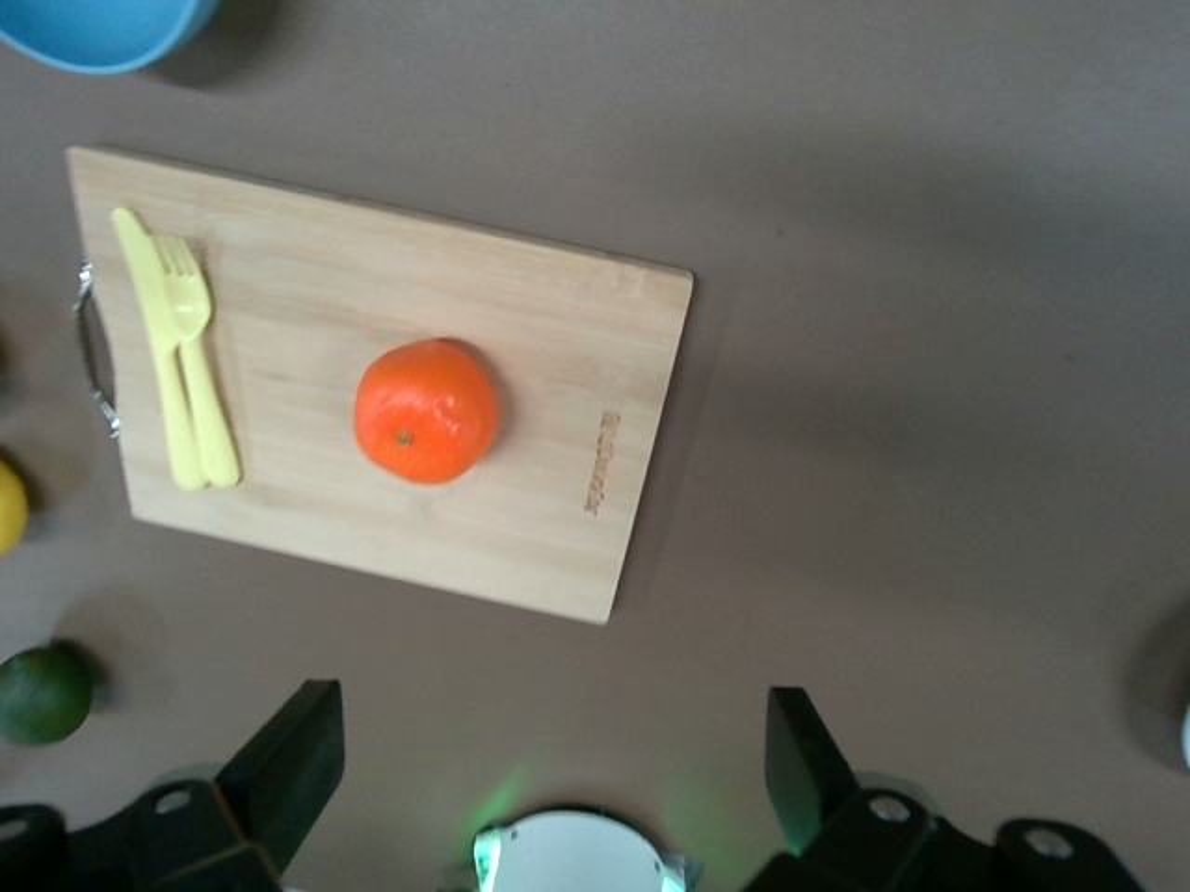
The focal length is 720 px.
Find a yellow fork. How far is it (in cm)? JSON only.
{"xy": [190, 298], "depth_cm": 39.4}
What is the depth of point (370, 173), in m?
0.37
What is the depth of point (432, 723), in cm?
57.3
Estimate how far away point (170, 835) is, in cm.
10.0
